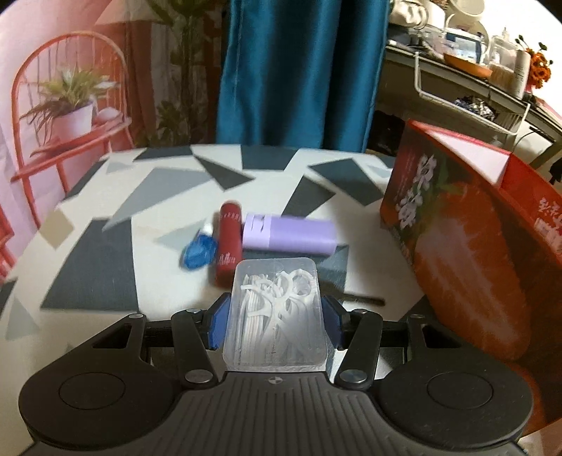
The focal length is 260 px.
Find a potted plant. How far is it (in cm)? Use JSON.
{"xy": [70, 109], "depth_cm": 50.0}
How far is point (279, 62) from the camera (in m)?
0.364
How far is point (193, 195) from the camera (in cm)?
30.6
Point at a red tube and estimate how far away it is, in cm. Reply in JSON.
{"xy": [229, 242], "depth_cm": 21.9}
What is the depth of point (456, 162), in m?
0.166
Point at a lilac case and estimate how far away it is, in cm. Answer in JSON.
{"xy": [290, 234], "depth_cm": 23.4}
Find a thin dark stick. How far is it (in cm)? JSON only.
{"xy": [362, 300], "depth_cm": 20.7}
